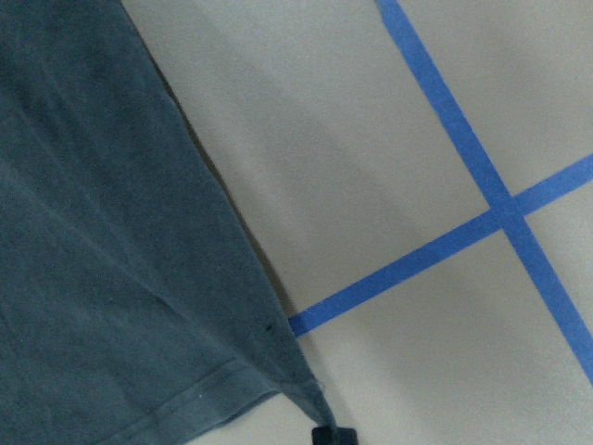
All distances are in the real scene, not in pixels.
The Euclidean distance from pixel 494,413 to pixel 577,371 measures 0.041 meters.
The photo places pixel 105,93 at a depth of 0.198 meters.
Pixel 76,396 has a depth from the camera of 0.217 meters.
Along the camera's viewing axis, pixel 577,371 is 0.187 meters out.
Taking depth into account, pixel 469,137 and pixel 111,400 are 0.214 meters apart.
